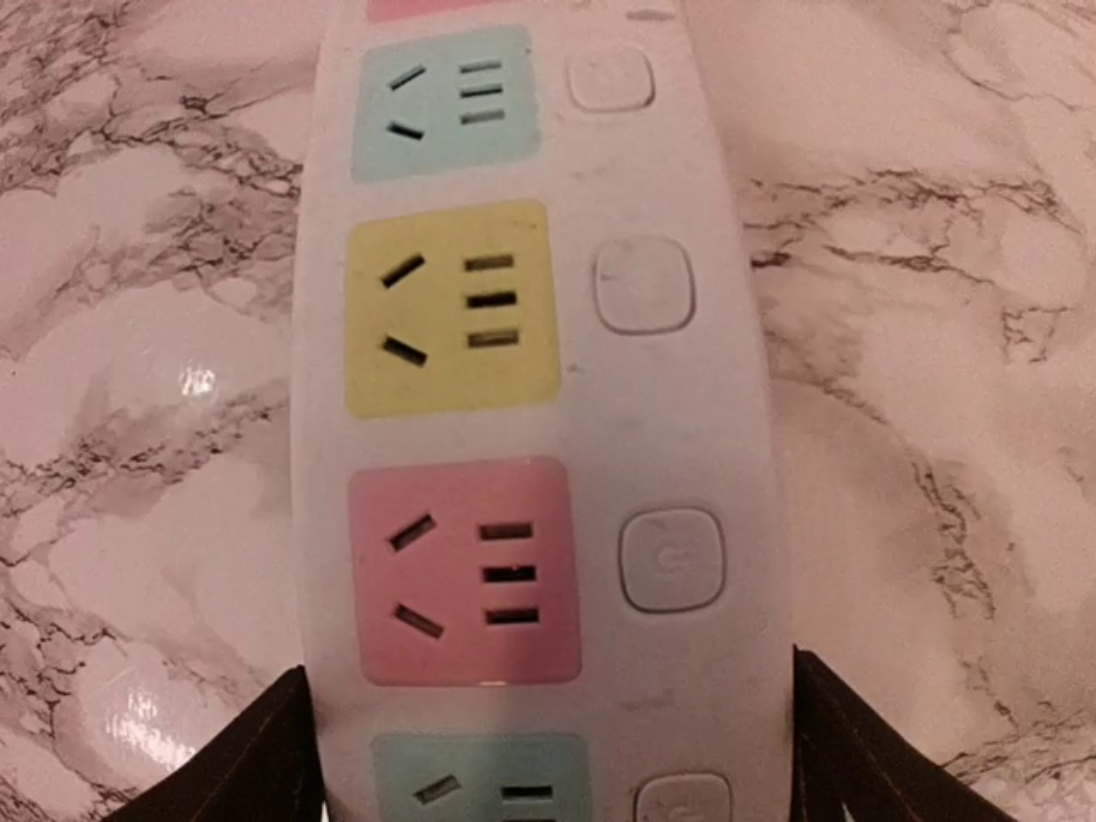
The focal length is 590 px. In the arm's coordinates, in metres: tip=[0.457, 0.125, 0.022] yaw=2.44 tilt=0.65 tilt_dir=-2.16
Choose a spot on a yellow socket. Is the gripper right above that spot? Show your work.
Yellow socket: pixel (452, 309)
Spot straight below the gripper: (540, 706)
Offset right in the picture: about -0.011 m
Offset up in the picture: about 0.064 m
Picture right, in the arm's axes = (cos(yaw), sin(yaw)) = (cos(2.44), sin(2.44)) = (-0.764, 0.645)
Picture up, in the arm's axes = (-sin(yaw), cos(yaw)) = (-0.645, -0.764)
Move = offset right * picture right + offset up * picture up = -0.011 * (-0.764, 0.645) + 0.064 * (-0.645, -0.764) = (-0.033, -0.056) m
New position = tip + move = (0.457, 0.125) + (-0.033, -0.056) = (0.424, 0.069) m
Distance to move = sqrt((-0.033)^2 + (-0.056)^2) = 0.065 m
Lined up (within 0.02 m)? 0.065 >= 0.02, so no
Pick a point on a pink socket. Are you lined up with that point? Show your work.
Pink socket: pixel (464, 571)
Spot straight below the gripper: (540, 706)
Offset right in the picture: about -0.009 m
Offset up in the picture: about 0.026 m
Picture right, in the arm's axes = (cos(yaw), sin(yaw)) = (cos(2.44), sin(2.44)) = (-0.764, 0.645)
Picture up, in the arm's axes = (-sin(yaw), cos(yaw)) = (-0.645, -0.764)
Move = offset right * picture right + offset up * picture up = -0.009 * (-0.764, 0.645) + 0.026 * (-0.645, -0.764) = (-0.010, -0.026) m
New position = tip + move = (0.457, 0.125) + (-0.010, -0.026) = (0.447, 0.099) m
Distance to move = sqrt((-0.010)^2 + (-0.026)^2) = 0.028 m
Lined up (within 0.02 m)? 0.028 >= 0.02, so no
